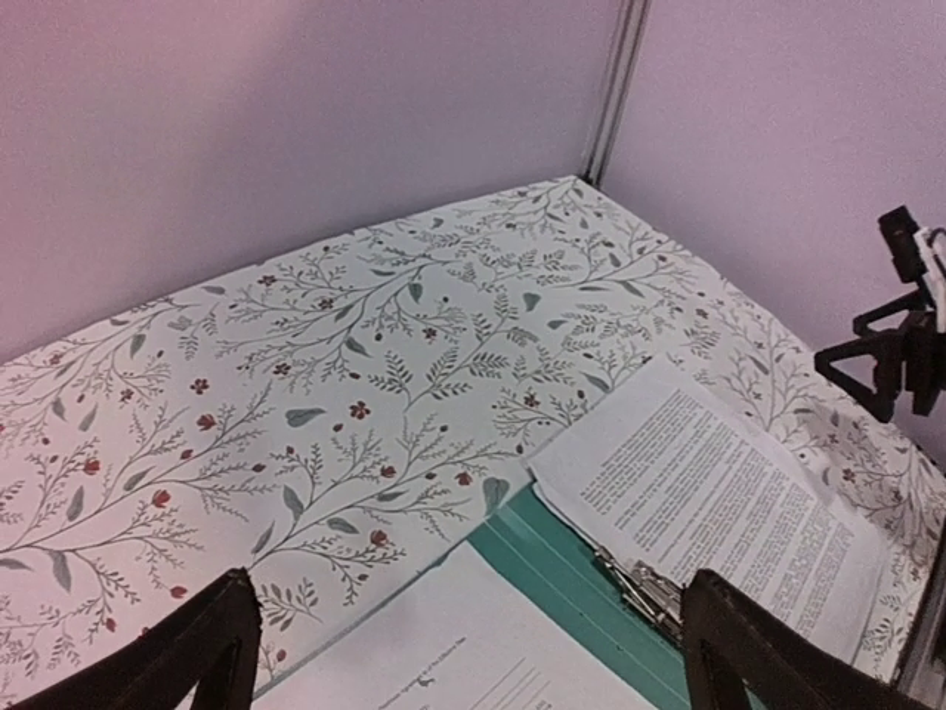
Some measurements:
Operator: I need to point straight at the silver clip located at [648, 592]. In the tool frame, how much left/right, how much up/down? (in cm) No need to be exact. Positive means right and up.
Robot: 12, -19
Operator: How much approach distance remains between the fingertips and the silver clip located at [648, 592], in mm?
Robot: 141
